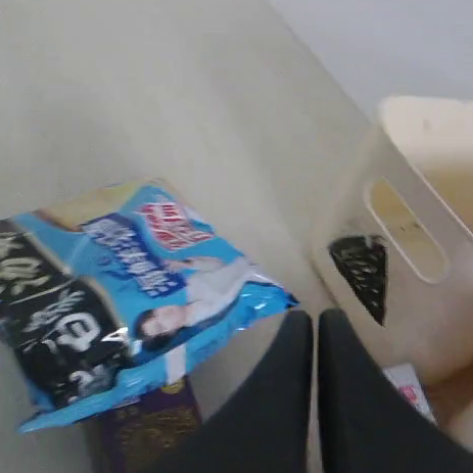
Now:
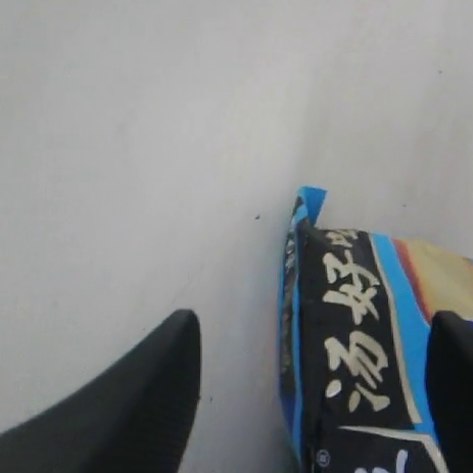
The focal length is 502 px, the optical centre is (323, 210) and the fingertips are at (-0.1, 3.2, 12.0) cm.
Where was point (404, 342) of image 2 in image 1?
[51, 247]
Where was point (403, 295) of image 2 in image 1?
[43, 229]
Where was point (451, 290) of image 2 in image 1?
[87, 209]
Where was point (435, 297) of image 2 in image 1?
[73, 218]
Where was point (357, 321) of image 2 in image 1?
[2, 256]
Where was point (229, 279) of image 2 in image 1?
out of view
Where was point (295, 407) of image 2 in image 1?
out of view
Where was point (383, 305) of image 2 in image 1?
[24, 240]
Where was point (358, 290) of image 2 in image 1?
out of view
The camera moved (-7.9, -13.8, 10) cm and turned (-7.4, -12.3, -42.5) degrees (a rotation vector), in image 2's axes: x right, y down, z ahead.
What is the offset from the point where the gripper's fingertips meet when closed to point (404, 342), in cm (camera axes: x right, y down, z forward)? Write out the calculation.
Match in image 1: (51, 247)
Lens distortion: small
With the camera's turn undone = (51, 247) rotated by (7.4, 12.3, 42.5) degrees = (230, 42)
Shift in y = 42 - 342 = -300 px
Pixels from centre = 42 - 210 = -168 px
Depth = (focal length × move down - pixels from centre × move ahead) / shift = (502 × (-13.8) - (-168) × 10) / (-300) = (-6927.6 - (-1680)) / (-300) = -5247.6 / (-300) = 17.5 cm
Right of the camera = (x - centre x) × depth / focal length = (404 - 323) × 17.5 / 502 = 2.8 cm
Down from the camera = (y - centre y) × depth / focal length = (342 - 210) × 17.5 / 502 = 4.6 cm
Offset = (right, down, depth) - fingertips = (2.8, 4.6, 17.5) - (-0.1, 3.2, 12.0) = (2.9, 1.4, 5.5) cm
Between the fingers? no
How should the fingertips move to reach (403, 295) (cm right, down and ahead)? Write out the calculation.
Match in image 1: (43, 229)
Lens distortion: small
With the camera's turn undone = (43, 229) rotated by (7.4, 12.3, 42.5) degrees = (235, 24)
Shift in y = 24 - 295 = -271 px
Pixels from centre = 24 - 210 = -186 px
Depth = (focal length × move down - pixels from centre × move ahead) / shift = (502 × (-13.8) - (-186) × 10) / (-271) = (-6927.6 - (-1860)) / (-271) = -5067.6 / (-271) = 18.7 cm
Right of the camera = (x - centre x) × depth / focal length = (403 - 323) × 18.7 / 502 = 3.0 cm
Down from the camera = (y - centre y) × depth / focal length = (295 - 210) × 18.7 / 502 = 3.2 cm
Offset = (right, down, depth) - fingertips = (3.0, 3.2, 18.7) - (-0.1, 3.2, 12.0) = (3.1, 0.0, 6.7) cm
Between the fingers? no
